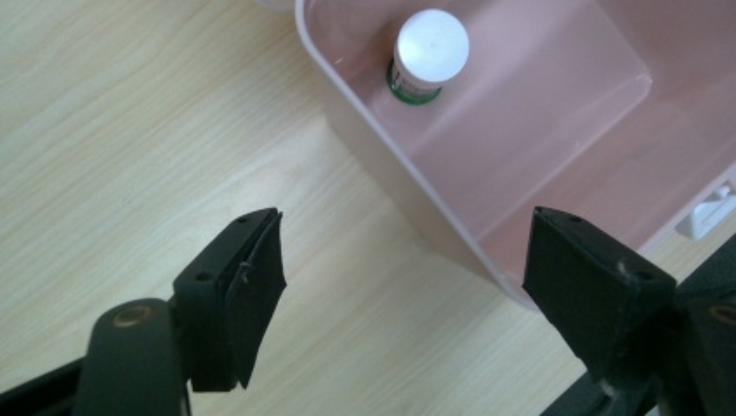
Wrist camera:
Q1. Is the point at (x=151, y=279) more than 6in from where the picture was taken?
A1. yes

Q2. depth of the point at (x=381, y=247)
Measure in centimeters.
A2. approximately 25.9cm

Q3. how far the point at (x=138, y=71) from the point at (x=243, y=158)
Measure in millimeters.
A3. approximately 89mm

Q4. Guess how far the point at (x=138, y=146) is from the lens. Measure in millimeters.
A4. approximately 246mm

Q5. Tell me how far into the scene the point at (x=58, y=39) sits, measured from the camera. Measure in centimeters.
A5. approximately 24.0cm

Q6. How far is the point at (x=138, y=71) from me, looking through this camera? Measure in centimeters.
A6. approximately 24.6cm

